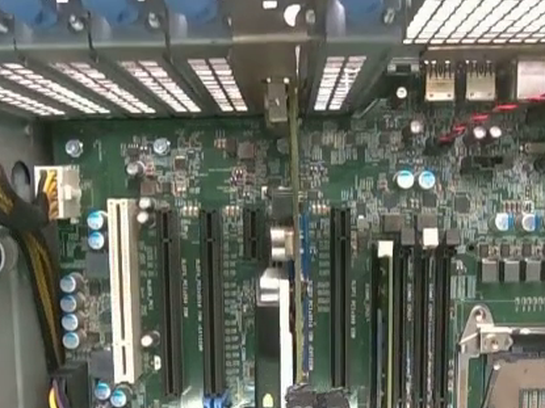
Operator: What depth would a depth sensor at the camera report for the spot at (501, 266) (centimetres)?
Robot: 23.9 cm
Operator: How much distance lies between the spot at (126, 352) and the spot at (243, 329), point to point (centimetres)?
Robot: 5.5 cm
Operator: How long would a straight line from the spot at (33, 360) to the spot at (142, 67) be (centimetres)?
Robot: 15.2 cm
Operator: What distance separates the spot at (427, 387) from the spot at (501, 266) (centimetres)?
Robot: 6.8 cm
Operator: Would you say the spot at (427, 387) lies more than 39 cm from where the camera is? Reply YES or NO.
Robot: NO
Operator: What's the depth of the spot at (33, 360) in this frame (centimetres)?
Robot: 23.5 cm
Operator: What's the depth of the spot at (142, 67) in this frame (centimetres)?
Robot: 16.3 cm
Operator: distance from camera to the spot at (243, 329) (centimetres)?
Robot: 24.7 cm
